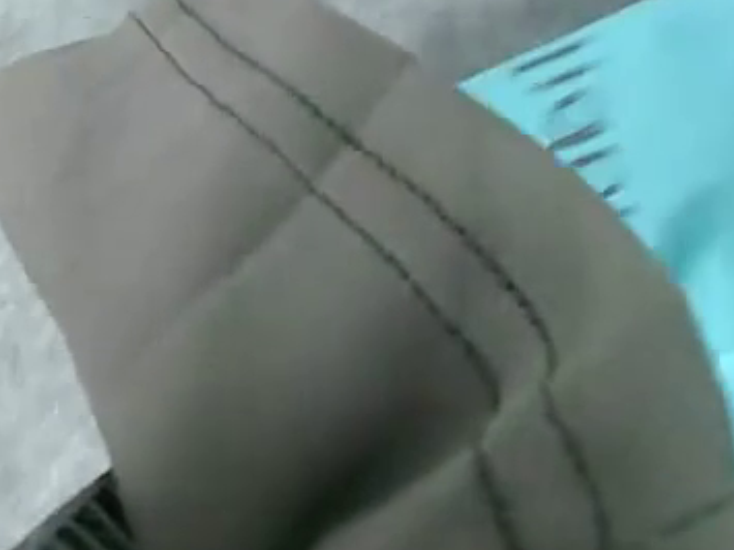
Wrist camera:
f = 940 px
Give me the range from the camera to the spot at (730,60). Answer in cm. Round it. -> 23 centimeters
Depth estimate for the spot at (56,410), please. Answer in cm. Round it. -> 29 centimeters
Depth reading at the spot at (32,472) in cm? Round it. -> 29 centimeters
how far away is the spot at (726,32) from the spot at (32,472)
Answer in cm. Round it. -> 23 centimeters
